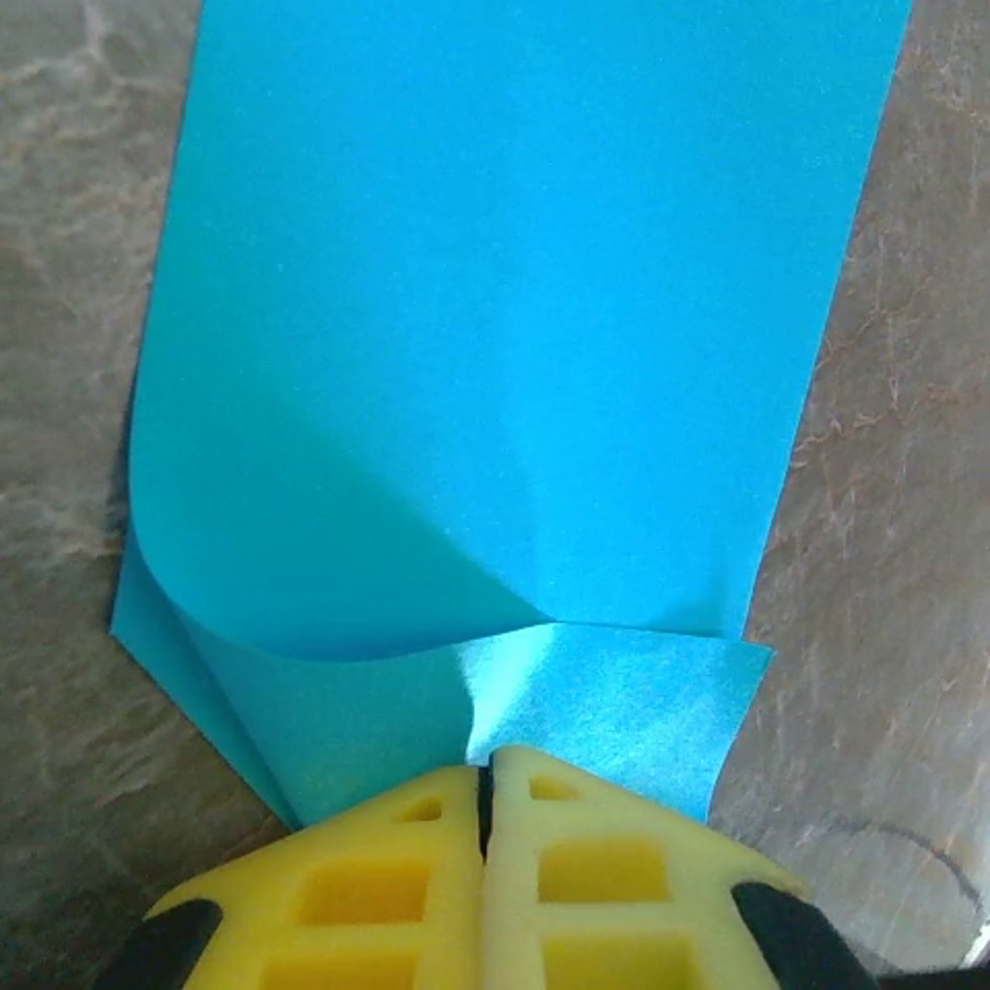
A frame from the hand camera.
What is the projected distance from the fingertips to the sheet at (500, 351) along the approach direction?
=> 0.011 m
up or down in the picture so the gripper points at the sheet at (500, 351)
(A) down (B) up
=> (B) up
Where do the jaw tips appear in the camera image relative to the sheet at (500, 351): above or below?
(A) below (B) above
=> (A) below
